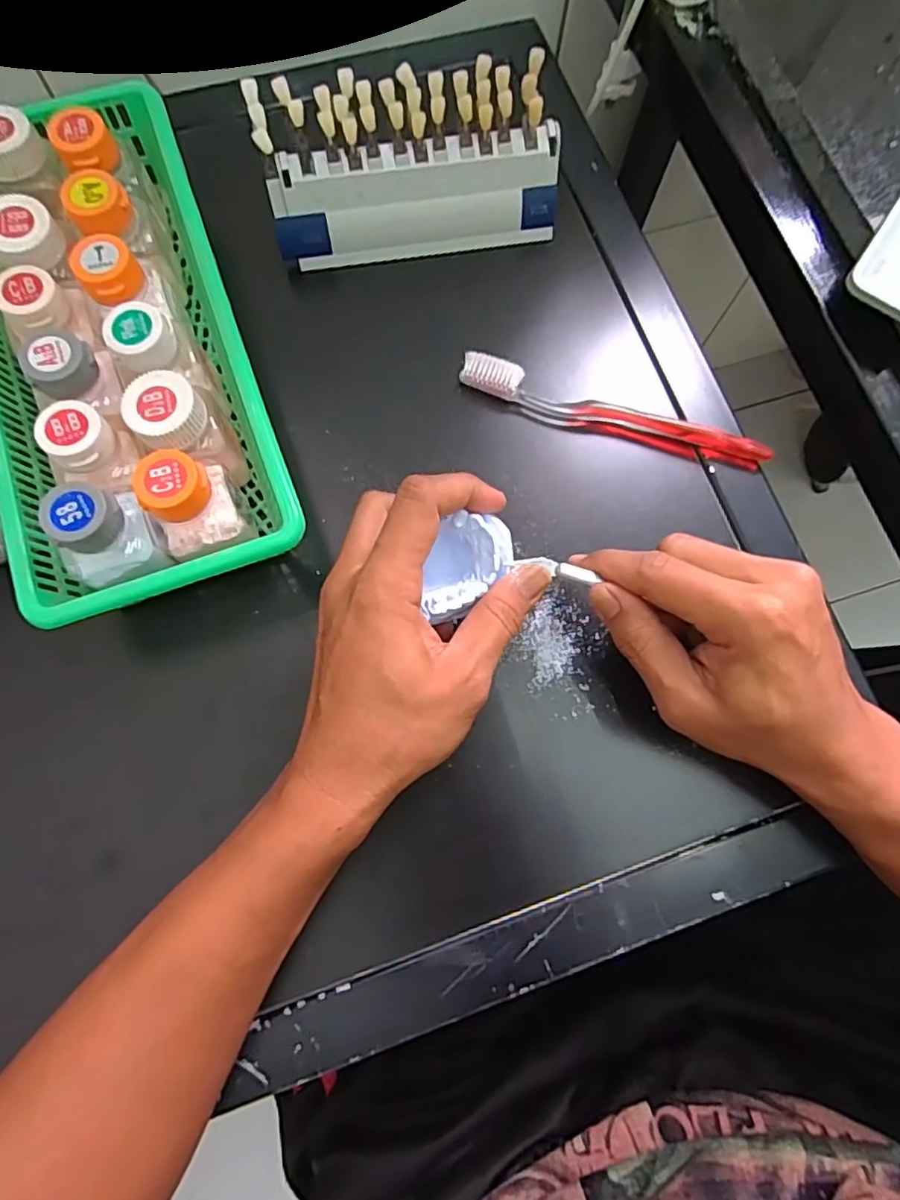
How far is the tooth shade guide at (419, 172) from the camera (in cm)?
35.8
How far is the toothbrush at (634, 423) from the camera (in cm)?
36.3
